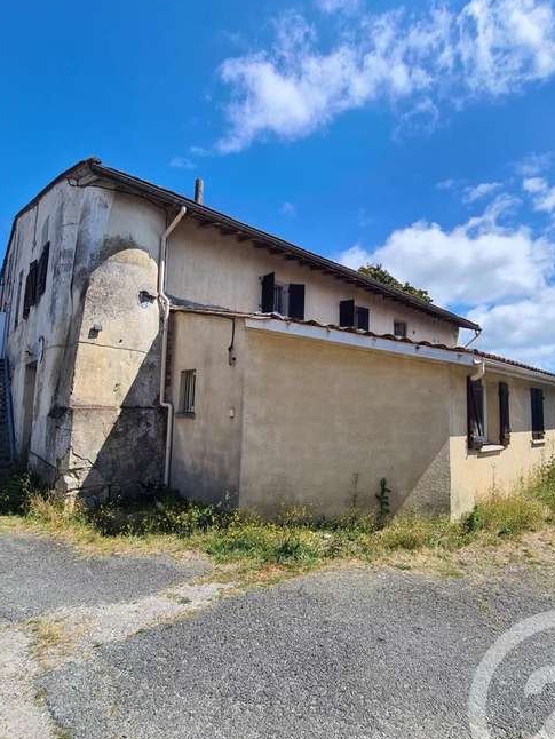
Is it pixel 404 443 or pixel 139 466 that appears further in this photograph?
pixel 139 466

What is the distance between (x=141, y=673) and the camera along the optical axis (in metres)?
3.35

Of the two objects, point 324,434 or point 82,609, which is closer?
point 82,609

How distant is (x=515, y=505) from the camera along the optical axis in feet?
25.0

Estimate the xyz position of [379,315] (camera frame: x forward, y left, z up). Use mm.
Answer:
(14973, -3580, 1907)

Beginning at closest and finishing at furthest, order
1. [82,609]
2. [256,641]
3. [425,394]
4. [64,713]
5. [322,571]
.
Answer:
[64,713], [256,641], [82,609], [322,571], [425,394]

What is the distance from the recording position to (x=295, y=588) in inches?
190

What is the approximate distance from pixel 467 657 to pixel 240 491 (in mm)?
4024

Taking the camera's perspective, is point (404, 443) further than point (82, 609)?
Yes

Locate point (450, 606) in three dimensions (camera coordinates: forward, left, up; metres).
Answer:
(4.38, -1.78, -2.44)

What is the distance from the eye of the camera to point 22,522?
24.8 feet

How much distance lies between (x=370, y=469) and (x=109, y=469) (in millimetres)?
4859

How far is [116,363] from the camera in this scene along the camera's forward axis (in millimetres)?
8614

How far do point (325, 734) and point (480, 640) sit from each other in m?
1.83

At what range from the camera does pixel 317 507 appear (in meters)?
6.98

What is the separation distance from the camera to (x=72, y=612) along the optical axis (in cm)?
442

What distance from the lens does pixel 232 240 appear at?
10.9m

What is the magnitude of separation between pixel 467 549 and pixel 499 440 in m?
3.34

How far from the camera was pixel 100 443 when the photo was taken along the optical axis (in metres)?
8.30

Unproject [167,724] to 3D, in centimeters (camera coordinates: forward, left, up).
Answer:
(278, 69, -224)

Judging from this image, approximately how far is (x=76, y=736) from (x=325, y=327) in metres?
5.19

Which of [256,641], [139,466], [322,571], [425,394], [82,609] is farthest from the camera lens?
[139,466]

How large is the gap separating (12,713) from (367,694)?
7.83ft
